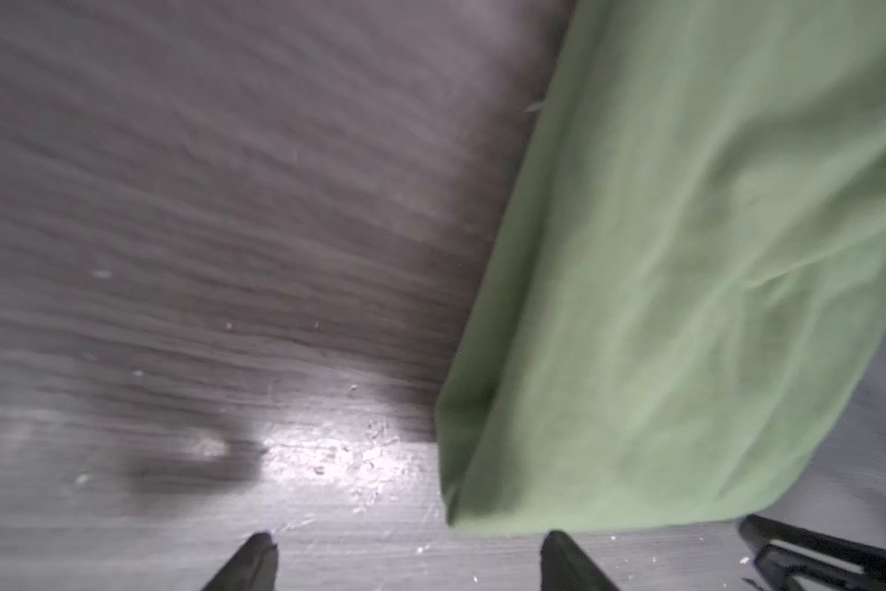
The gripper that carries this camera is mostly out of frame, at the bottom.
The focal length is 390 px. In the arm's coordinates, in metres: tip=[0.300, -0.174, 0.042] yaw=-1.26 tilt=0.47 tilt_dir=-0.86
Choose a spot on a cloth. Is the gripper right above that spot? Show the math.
Cloth: pixel (730, 205)
Where the gripper would land: (350, 486)
Error right in the picture ≈ 0.100 m
Error up in the picture ≈ 0.078 m
Picture right, in the arm's axes = (cos(yaw), sin(yaw)) = (cos(-1.26), sin(-1.26)) = (0.306, -0.952)
Picture up, in the arm's axes = (-sin(yaw), cos(yaw)) = (0.952, 0.306)
Move = error right × picture right + error up × picture up = 0.100 × (0.306, -0.952) + 0.078 × (0.952, 0.306) = (0.105, -0.071) m
Goal = tip + move = (0.300, -0.174) + (0.105, -0.071) = (0.405, -0.245) m
Length of the move = √(0.105² + (-0.071)²) = 0.127 m
Lined up (within 0.02 m)? 0.127 ≥ 0.02, so no
